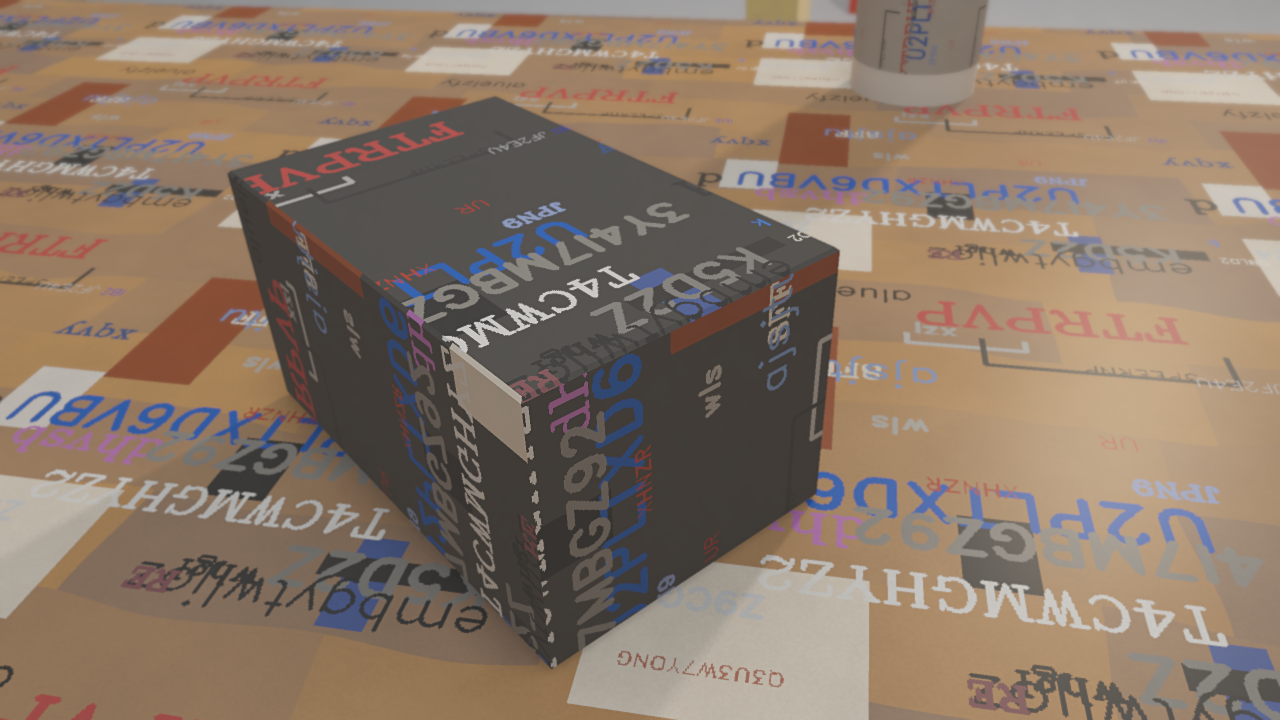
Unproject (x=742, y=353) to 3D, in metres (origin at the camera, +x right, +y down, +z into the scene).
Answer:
(0.021, -0.001, 0.200)

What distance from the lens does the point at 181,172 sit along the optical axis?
1.392ft

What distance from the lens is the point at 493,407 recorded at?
0.574 feet

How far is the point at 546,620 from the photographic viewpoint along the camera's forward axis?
7.67 inches

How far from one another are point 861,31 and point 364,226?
324mm

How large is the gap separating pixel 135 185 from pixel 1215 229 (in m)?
0.421

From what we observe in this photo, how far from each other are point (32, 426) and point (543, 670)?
173mm

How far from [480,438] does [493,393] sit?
16mm

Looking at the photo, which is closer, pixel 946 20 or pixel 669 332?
pixel 669 332

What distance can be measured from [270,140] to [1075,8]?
10.402ft

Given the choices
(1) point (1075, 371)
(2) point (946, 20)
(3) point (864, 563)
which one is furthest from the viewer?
(2) point (946, 20)

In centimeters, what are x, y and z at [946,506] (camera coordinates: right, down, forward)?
(7.4, 3.5, 24.1)

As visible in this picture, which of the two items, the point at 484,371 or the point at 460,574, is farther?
the point at 460,574

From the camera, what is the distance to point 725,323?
192 mm

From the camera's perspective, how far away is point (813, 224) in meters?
0.368

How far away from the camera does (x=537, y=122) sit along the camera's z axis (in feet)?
0.889

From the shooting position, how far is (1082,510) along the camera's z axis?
0.783 feet

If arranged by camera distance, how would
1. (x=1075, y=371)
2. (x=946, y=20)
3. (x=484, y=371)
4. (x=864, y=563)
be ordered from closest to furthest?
(x=484, y=371) → (x=864, y=563) → (x=1075, y=371) → (x=946, y=20)

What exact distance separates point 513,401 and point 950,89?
1.199ft

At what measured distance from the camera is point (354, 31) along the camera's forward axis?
596 millimetres

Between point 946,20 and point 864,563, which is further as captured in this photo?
point 946,20

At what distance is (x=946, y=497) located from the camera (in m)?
0.244

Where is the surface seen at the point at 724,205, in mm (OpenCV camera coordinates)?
(19, -35, 225)
